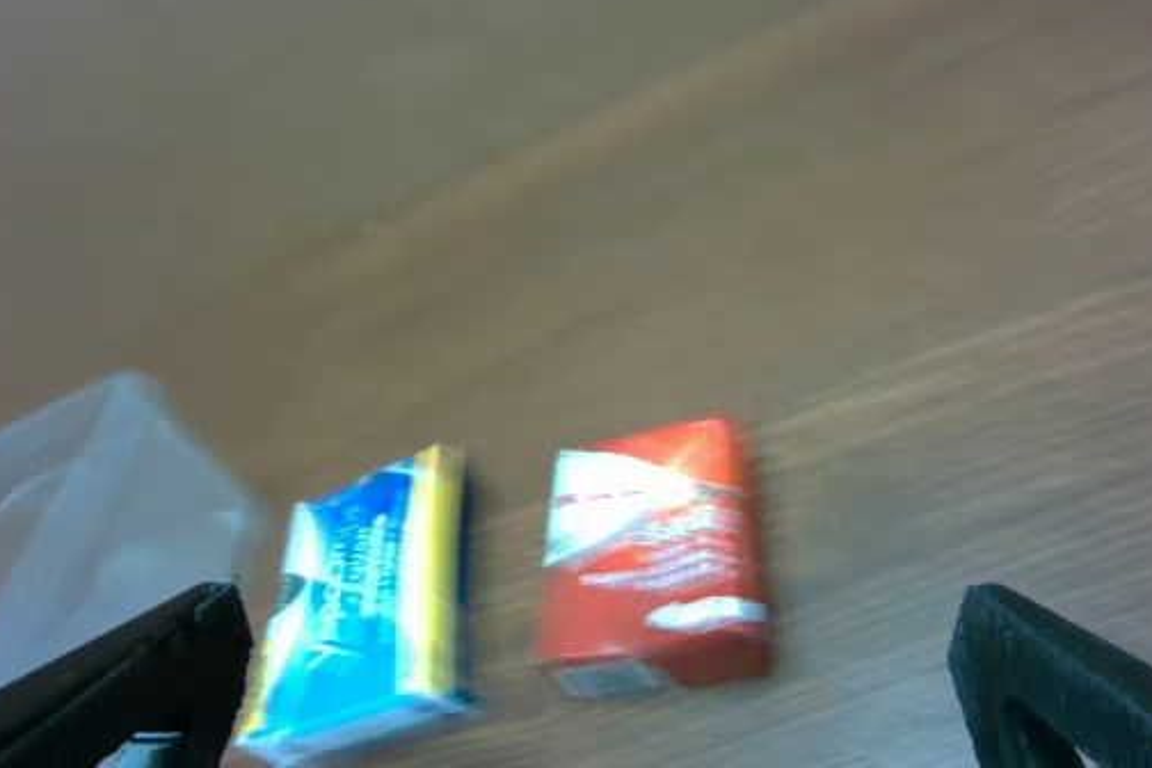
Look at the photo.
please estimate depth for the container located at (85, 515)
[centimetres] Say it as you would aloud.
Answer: Thirty-two centimetres.
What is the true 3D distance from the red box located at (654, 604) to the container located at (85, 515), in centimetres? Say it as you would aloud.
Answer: Twenty-five centimetres.
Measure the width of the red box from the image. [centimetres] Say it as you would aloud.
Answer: Eight centimetres.
